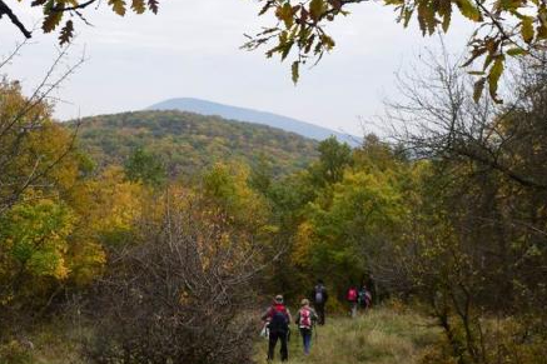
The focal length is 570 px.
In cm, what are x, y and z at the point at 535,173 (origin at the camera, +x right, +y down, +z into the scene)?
(398, -15, 889)

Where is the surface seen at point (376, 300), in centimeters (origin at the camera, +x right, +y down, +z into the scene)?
(662, 763, 3816)

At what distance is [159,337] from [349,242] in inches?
1132

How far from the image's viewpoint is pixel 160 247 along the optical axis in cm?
753

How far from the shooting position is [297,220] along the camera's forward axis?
4473 centimetres

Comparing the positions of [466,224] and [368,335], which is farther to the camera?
[368,335]

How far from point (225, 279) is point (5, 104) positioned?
347cm

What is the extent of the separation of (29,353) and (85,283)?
9.70 metres

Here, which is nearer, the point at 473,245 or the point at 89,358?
the point at 89,358

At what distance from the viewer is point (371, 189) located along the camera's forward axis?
114 ft

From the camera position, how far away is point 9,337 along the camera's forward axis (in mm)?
15809

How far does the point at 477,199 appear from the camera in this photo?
9912 millimetres

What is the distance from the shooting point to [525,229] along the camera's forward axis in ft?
28.1

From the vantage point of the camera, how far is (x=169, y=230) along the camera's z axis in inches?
300

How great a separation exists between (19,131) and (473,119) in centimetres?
837

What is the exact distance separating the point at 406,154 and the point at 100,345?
674 centimetres

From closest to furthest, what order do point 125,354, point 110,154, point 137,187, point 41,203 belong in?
point 125,354, point 41,203, point 137,187, point 110,154

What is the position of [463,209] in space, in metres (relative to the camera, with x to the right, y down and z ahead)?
(3.37, 0.47, 10.36)

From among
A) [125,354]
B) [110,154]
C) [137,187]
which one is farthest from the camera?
[110,154]

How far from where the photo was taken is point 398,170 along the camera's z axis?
34761 mm

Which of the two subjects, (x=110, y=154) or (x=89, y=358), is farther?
(x=110, y=154)

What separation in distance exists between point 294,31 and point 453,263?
953 cm

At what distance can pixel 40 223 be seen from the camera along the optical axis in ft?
66.0
